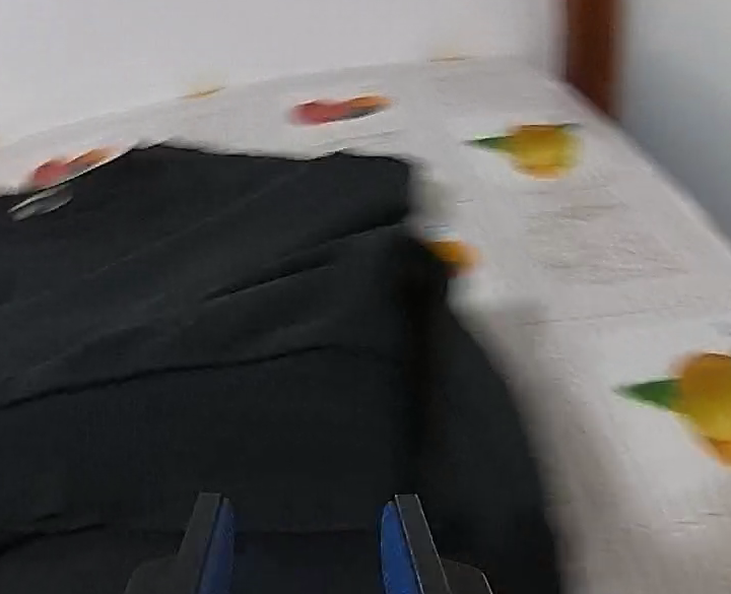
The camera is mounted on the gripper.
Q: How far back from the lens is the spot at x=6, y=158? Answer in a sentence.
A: The estimated depth of the spot at x=6, y=158 from the camera is 53.6 centimetres.
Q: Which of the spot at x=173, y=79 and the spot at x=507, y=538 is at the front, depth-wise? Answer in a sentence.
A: From the camera's viewpoint, the closer of the spot at x=173, y=79 and the spot at x=507, y=538 is the spot at x=507, y=538.
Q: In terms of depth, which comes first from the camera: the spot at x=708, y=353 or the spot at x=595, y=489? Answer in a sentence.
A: Of the spot at x=708, y=353 and the spot at x=595, y=489, the one in front from the camera's view is the spot at x=595, y=489.
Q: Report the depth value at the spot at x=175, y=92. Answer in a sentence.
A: The scene depth at the spot at x=175, y=92 is 60.0 centimetres.
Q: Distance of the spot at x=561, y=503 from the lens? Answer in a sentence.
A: The spot at x=561, y=503 is at a depth of 22.7 centimetres.
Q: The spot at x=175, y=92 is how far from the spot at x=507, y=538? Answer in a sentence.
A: The vector from the spot at x=507, y=538 to the spot at x=175, y=92 has a length of 55.4 centimetres.
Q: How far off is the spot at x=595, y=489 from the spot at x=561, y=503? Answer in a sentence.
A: The real-world distance between the spot at x=561, y=503 and the spot at x=595, y=489 is approximately 1.7 centimetres.
